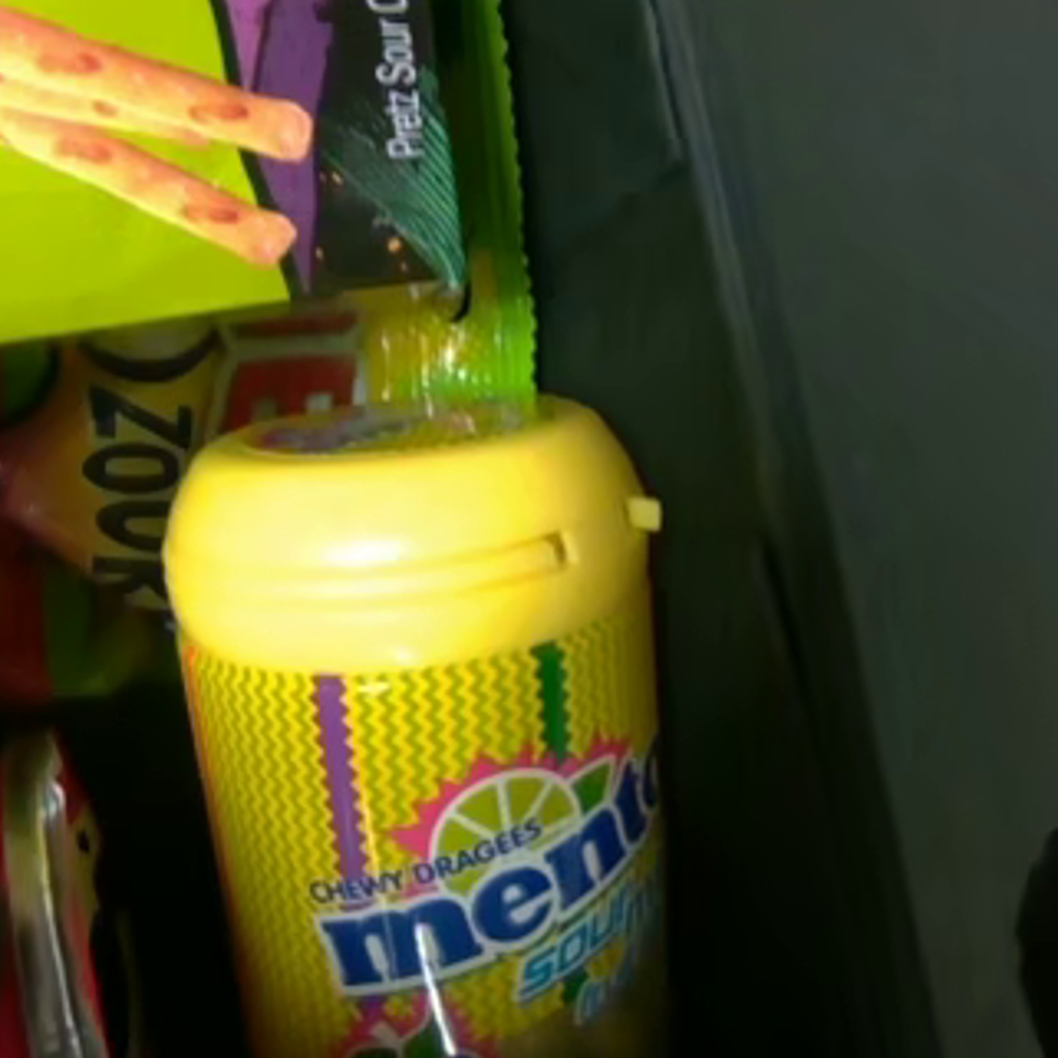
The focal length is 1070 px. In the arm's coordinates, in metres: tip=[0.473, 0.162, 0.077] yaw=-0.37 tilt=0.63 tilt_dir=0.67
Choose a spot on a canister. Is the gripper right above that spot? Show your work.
Canister: at (423, 756)
Going straight down, the gripper lands at: (432, 873)
Error right in the picture ≈ -0.002 m
Error up in the picture ≈ 0.012 m
Picture right, in the arm's axes = (cos(yaw), sin(yaw)) = (cos(-0.37), sin(-0.37)) = (0.932, -0.362)
Picture up, in the arm's axes = (-sin(yaw), cos(yaw)) = (0.362, 0.932)
Move = error right · picture right + error up · picture up = -0.002 · (0.932, -0.362) + 0.012 · (0.362, 0.932) = (0.002, 0.012) m
Goal = tip + move = (0.473, 0.162) + (0.002, 0.012) = (0.475, 0.174) m
Distance to move = √(0.002² + 0.012²) = 0.012 m
Lined up (within 0.02 m)? 0.012 < 0.02, so yes
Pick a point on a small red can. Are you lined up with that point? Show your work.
Small red can: at (54, 964)
Going straight down, the gripper lands at: (432, 873)
Error right in the picture ≈ -0.037 m
Error up in the picture ≈ -0.008 m
Picture right, in the arm's axes = (cos(yaw), sin(yaw)) = (cos(-0.37), sin(-0.37)) = (0.932, -0.362)
Picture up, in the arm's axes = (-sin(yaw), cos(yaw)) = (0.362, 0.932)
Move = error right · picture right + error up · picture up = -0.037 · (0.932, -0.362) + (-0.008) · (0.362, 0.932) = (-0.037, 0.006) m
Goal = tip + move = (0.473, 0.162) + (-0.037, 0.006) = (0.436, 0.168) m
Distance to move = √((-0.037)² + 0.006²) = 0.037 m
Lined up (within 0.02 m)? 0.037 ≥ 0.02, so no
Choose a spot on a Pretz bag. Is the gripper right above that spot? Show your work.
Pretz bag: at (110, 100)
Going straight down, the gripper lands at: (432, 873)
Error right in the picture ≈ -0.036 m
Error up in the picture ≈ 0.073 m
Picture right, in the arm's axes = (cos(yaw), sin(yaw)) = (cos(-0.37), sin(-0.37)) = (0.932, -0.362)
Picture up, in the arm's axes = (-sin(yaw), cos(yaw)) = (0.362, 0.932)
Move = error right · picture right + error up · picture up = -0.036 · (0.932, -0.362) + 0.073 · (0.362, 0.932) = (-0.007, 0.081) m
Goal = tip + move = (0.473, 0.162) + (-0.007, 0.081) = (0.466, 0.243) m
Distance to move = √((-0.007)² + 0.081²) = 0.081 m
Lined up (within 0.02 m)? 0.081 ≥ 0.02, so no
